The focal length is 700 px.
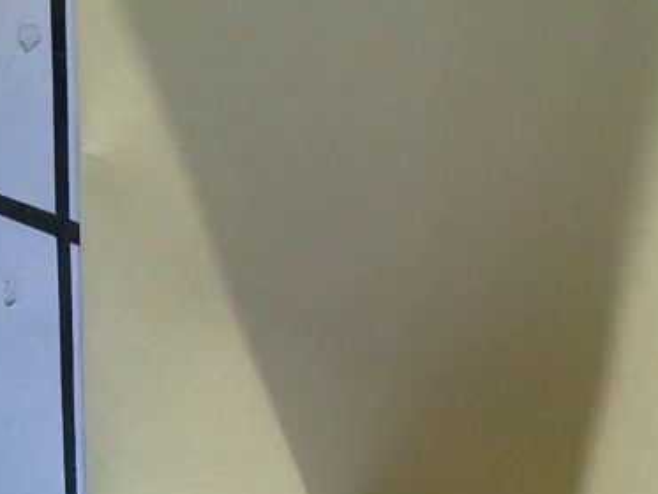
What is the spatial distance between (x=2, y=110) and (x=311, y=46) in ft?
0.224

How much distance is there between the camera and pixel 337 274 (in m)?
0.086

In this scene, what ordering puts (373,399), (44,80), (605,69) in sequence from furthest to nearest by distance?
(44,80) > (373,399) > (605,69)

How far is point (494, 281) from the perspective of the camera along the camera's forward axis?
0.243 feet

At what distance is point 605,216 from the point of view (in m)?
0.066

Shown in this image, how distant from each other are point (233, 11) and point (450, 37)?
3.1 cm

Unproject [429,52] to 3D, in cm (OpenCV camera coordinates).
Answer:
(1.1, -2.0, 7.5)

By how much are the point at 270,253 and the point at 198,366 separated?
0.080 ft

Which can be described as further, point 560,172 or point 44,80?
point 44,80

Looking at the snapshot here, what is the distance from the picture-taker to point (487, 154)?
73 mm

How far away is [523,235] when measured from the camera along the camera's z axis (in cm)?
7.2

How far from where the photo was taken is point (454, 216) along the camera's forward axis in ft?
0.249

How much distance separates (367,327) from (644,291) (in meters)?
0.033

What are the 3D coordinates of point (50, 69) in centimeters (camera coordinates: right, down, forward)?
(-4.5, -2.8, 11.4)

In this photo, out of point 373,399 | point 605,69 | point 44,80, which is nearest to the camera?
point 605,69

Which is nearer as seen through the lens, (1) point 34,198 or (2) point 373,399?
(2) point 373,399

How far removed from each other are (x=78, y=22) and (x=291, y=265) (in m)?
0.052

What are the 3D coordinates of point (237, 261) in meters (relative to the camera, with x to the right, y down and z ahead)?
(-0.013, 0.002, 0.097)

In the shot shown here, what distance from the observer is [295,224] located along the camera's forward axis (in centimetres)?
8.9

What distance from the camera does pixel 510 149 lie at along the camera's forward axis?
0.233 ft

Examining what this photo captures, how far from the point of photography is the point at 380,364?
8.5 centimetres

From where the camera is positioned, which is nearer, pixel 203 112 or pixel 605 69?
pixel 605 69

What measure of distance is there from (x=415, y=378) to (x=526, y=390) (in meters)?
0.014
